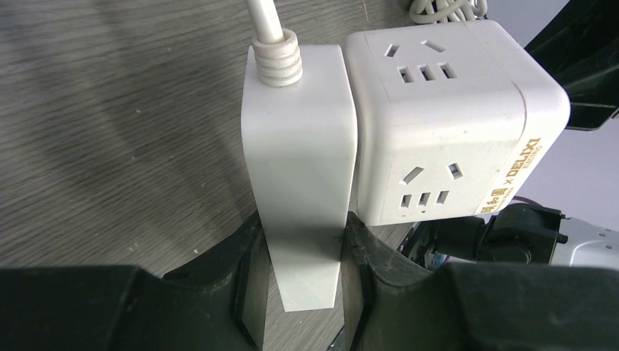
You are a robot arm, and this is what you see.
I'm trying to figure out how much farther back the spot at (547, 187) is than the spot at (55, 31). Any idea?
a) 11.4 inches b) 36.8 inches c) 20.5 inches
c)
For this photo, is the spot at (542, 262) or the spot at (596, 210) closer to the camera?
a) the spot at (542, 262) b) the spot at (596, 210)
a)
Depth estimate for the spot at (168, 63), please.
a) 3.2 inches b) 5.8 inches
b)
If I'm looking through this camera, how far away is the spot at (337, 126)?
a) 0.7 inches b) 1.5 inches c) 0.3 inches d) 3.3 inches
d)
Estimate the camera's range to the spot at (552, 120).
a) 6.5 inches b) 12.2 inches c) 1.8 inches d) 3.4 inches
d)
